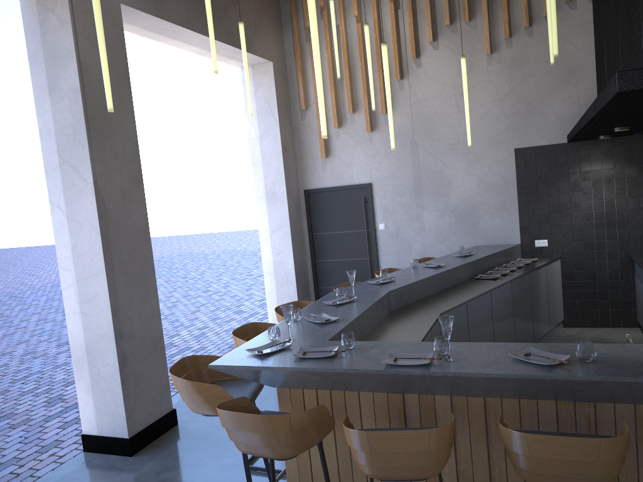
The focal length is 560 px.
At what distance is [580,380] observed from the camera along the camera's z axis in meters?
2.49

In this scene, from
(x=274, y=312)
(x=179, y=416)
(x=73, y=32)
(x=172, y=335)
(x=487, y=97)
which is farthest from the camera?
(x=172, y=335)

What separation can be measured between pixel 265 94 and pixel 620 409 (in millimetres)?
6151

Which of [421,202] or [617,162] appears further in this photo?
[421,202]

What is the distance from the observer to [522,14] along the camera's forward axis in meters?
6.77

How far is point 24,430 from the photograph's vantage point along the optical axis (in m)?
5.56

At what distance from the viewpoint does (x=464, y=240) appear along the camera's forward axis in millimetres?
7350

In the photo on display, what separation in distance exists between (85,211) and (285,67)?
433 cm

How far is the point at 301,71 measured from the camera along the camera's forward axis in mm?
7784

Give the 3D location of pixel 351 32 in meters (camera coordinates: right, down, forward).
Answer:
(0.41, -2.83, 7.56)

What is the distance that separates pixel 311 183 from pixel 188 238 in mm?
26044

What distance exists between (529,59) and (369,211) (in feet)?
9.11

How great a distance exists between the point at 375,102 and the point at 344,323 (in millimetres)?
4468

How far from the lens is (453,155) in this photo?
23.8 ft

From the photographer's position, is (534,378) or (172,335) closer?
(534,378)

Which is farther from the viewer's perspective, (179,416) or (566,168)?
(566,168)

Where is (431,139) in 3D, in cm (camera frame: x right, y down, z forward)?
(145, -134, 734)

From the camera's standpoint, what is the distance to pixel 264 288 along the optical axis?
12576 millimetres

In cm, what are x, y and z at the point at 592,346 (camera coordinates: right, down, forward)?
(128, 50, 263)

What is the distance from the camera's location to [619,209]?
21.8ft

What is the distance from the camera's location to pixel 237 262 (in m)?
18.1

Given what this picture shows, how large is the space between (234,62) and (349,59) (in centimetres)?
155

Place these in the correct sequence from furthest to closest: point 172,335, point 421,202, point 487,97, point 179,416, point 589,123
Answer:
1. point 172,335
2. point 421,202
3. point 487,97
4. point 179,416
5. point 589,123
